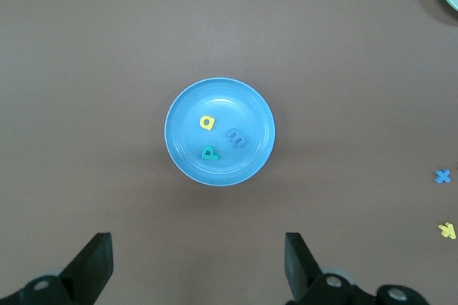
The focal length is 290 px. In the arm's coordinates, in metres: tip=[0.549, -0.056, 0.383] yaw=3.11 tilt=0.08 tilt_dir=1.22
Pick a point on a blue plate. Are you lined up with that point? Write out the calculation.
Blue plate: pixel (221, 151)
Spot straight below the gripper: (218, 126)
Gap right in the image ~ 0.005 m
Gap up in the image ~ -0.047 m
Image right, in the arm's axes = (cos(yaw), sin(yaw)) = (cos(3.11), sin(3.11)) = (-1.000, 0.032)
Image up, in the arm's axes = (-sin(yaw), cos(yaw)) = (-0.032, -1.000)
Move = gap right * image right + gap up * image up = 0.005 * (-1.000, 0.032) + (-0.047) * (-0.032, -1.000) = (-0.003, 0.047) m
Target = tip + move = (0.549, -0.056) + (-0.003, 0.047) = (0.546, -0.009) m
Length of the move = sqrt((-0.003)**2 + 0.047**2) = 0.047 m
Lined up (within 0.02 m)? 0.047 >= 0.02, so no
